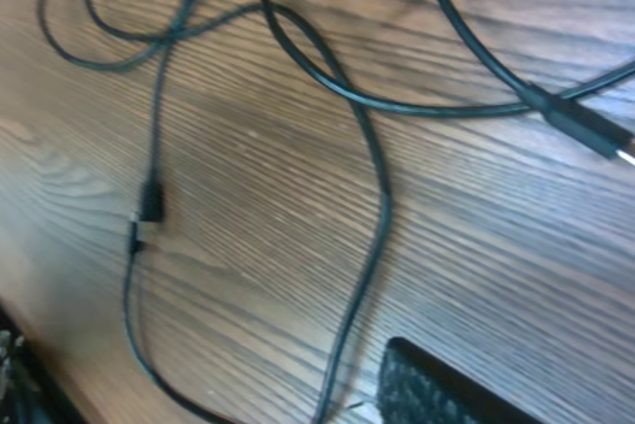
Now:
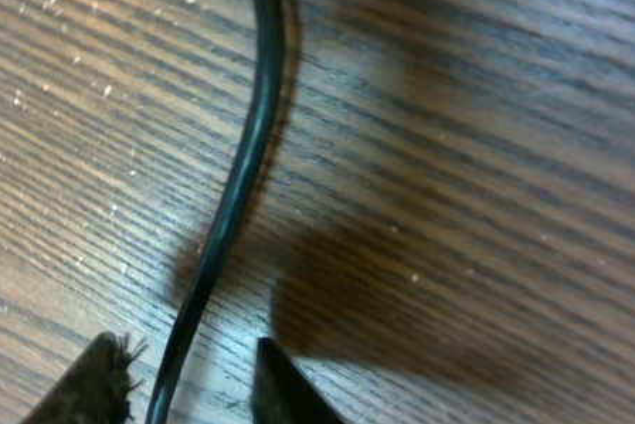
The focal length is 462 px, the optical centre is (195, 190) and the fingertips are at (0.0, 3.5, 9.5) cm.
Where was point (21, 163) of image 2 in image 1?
[276, 246]
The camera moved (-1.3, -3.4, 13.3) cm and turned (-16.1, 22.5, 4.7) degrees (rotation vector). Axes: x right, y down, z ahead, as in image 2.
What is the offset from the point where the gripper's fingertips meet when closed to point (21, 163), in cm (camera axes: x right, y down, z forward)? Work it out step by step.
Same point in image 1: (276, 246)
Lens distortion: small
Without the rotation = (276, 246) rotated by (16.1, -22.5, -4.7) degrees = (90, 114)
Parallax in x = 90 - 21 = 69 px
Pixels from centre = 90 - 195 = -105 px
Depth = (focal length × move right - pixels from centre × move ahead) / parallax = (462 × (-1.3) - (-105) × 13.3) / 69 = (-600.6 - (-1396.5)) / 69 = 795.9 / 69 = 11.5 cm
Right of the camera = (x - centre x) × depth / focal length = (21 - 195) × 11.5 / 462 = -4.3 cm
Down from the camera = (y - centre y) × depth / focal length = (163 - 190) × 11.5 / 462 = -0.7 cm
Offset = (right, down, depth) - fingertips = (-4.3, -0.7, 11.5) - (0.0, 3.5, 9.5) = (-4.3, -4.2, 2.0) cm
If I closed now, would that point be between the fingertips? no
